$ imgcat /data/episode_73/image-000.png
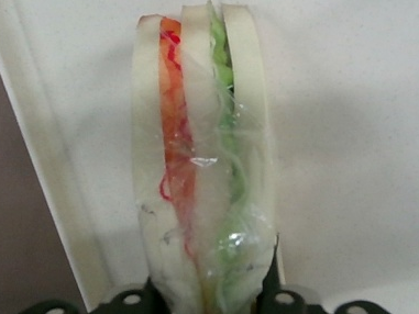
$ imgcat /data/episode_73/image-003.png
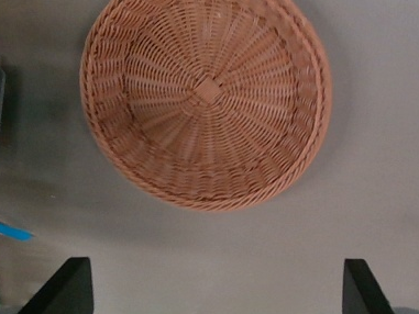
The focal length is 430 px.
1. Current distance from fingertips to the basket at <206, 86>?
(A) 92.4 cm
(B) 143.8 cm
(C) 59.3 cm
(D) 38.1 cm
D
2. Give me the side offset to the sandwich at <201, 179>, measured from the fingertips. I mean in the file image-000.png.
left by 0.3 cm
